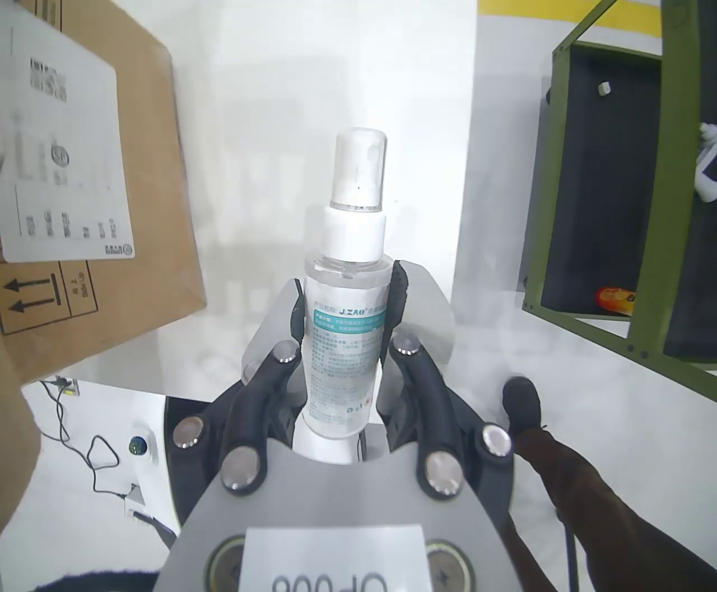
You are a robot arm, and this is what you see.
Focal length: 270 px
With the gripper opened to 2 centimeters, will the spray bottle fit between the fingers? no
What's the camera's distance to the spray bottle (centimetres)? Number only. 10.0
